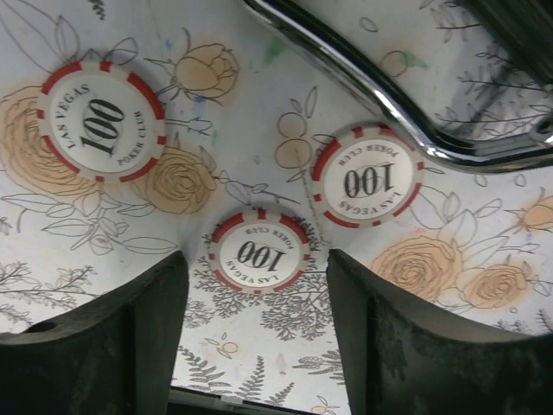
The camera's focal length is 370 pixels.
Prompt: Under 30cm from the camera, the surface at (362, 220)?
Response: yes

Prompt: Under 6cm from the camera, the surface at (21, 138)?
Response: no

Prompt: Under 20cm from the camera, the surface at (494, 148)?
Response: yes

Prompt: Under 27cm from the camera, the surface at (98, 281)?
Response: yes

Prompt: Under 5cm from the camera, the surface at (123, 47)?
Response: no

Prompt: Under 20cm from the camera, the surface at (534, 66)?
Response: yes

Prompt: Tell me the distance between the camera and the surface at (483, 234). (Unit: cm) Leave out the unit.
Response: 15.5

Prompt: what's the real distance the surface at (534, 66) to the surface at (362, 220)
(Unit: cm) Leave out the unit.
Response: 7.1

